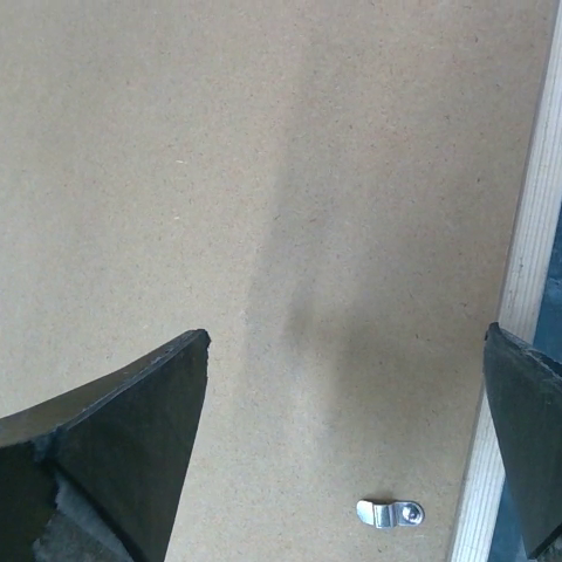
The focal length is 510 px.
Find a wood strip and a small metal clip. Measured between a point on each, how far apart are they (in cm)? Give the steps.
Wood strip: pixel (539, 205), depth ≈ 15.5 cm
Small metal clip: pixel (401, 514), depth ≈ 17.3 cm
Offset across the image ≈ 11.1 cm
Depth offset = 17.3 − 15.5 = 1.8 cm
Straight-line distance = √(offset across the image² + depth offset²) = √(11.1² + 1.8²) = 11.2 cm
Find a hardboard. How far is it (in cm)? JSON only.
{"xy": [228, 169], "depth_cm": 19.4}
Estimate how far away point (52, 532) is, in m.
0.070
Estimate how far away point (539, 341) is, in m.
0.167
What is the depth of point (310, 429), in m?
0.185
